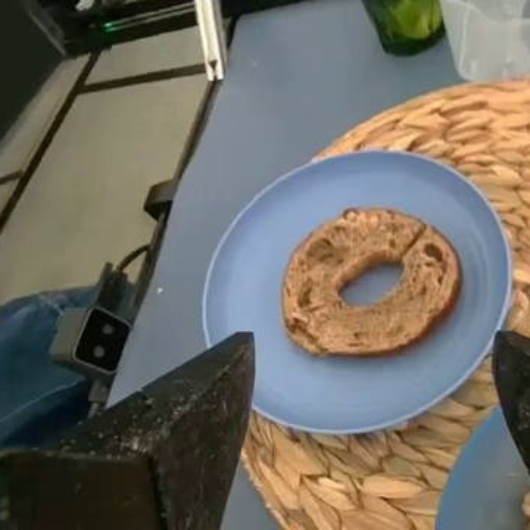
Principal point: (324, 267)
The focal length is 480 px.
### Measured from the gripper fingertips, where does the bread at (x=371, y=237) sit? Use cm and the camera axes x right, y down, z forward, and give x, y, z.
(1.9, -3.8, 19.9)

